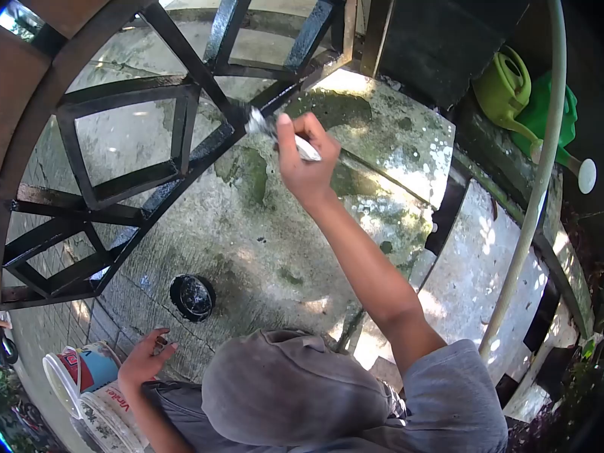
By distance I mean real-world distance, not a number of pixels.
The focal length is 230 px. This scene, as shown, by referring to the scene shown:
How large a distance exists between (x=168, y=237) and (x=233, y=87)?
1.577 ft

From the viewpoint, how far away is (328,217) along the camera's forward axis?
11.90 inches

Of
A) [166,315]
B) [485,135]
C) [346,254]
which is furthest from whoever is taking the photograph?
[166,315]

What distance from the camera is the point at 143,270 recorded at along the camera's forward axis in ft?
2.167

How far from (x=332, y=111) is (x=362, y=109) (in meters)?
0.069

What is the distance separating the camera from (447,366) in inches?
6.54

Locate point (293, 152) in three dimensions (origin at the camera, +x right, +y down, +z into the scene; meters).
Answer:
(-0.009, -0.080, 0.242)

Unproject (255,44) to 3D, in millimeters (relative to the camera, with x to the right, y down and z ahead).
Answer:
(-124, -520, 504)

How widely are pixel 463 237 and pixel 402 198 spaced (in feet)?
0.954

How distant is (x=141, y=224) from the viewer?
1.289ft

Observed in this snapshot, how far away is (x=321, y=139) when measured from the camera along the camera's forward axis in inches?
9.39

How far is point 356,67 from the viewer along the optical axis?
45.8 cm

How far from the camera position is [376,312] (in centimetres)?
31.1

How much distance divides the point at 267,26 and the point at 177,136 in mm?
572

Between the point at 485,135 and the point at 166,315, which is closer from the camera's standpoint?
the point at 485,135

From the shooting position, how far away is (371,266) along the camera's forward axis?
29.6cm

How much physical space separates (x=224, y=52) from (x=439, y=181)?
48.7 centimetres

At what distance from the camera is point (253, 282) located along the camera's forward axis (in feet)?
1.909

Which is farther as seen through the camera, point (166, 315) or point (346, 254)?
point (166, 315)

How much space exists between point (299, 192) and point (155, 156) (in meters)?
0.593

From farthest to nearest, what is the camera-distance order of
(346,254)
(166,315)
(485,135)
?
(166,315), (485,135), (346,254)

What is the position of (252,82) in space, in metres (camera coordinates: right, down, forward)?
(-0.121, -0.370, 0.502)

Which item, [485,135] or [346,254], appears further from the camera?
[485,135]
